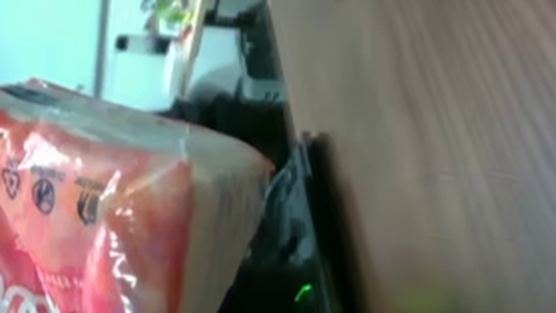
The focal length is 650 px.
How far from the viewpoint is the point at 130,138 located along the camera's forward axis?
3.51 inches

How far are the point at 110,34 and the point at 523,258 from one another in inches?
102.67

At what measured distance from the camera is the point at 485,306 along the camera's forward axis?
31.5cm

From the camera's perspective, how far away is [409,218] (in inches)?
15.34

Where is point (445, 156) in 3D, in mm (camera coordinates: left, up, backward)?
(-82, 0, -359)

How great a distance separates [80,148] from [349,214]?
396 mm

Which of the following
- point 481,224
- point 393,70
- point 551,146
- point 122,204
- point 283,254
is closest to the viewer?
point 122,204

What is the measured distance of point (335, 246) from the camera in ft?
1.553

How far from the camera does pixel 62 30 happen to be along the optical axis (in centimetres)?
266.5

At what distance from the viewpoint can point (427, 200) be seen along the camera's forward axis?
14.66 inches

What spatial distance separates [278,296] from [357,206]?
8.4 cm

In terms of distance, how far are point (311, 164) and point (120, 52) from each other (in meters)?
2.253

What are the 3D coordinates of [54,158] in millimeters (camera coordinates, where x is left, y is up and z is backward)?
(31, 0, -87)

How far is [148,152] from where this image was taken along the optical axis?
85mm

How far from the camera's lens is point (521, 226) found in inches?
11.70

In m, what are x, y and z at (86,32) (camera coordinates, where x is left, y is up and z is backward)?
(0.824, 0.536, -2.686)

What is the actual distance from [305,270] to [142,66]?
2.192 m

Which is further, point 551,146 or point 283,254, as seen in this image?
point 283,254

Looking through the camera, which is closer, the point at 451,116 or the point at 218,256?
the point at 218,256

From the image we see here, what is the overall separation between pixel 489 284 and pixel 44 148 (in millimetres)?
264

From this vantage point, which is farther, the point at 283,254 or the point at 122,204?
the point at 283,254

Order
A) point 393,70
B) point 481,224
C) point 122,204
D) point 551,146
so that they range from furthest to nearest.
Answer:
point 393,70 → point 481,224 → point 551,146 → point 122,204

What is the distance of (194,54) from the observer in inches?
88.20
